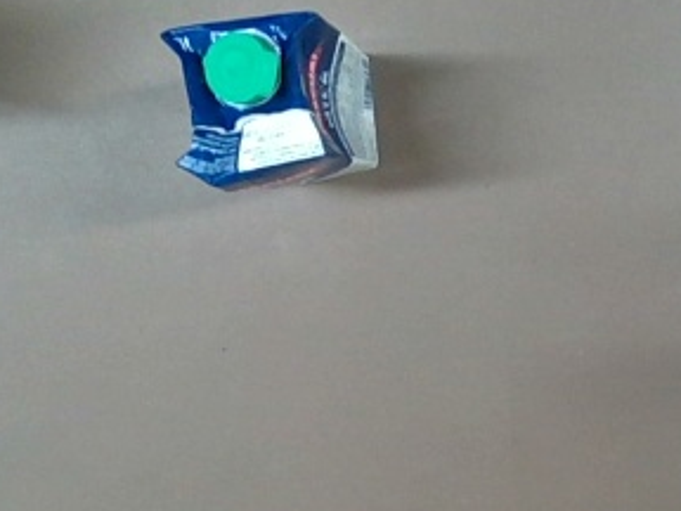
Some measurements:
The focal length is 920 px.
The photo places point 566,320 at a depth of 24 inches.
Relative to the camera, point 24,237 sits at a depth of 25 inches.
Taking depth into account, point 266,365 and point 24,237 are 7 inches apart.
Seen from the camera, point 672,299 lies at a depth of 23 inches.
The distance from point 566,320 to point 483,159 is 5 inches.
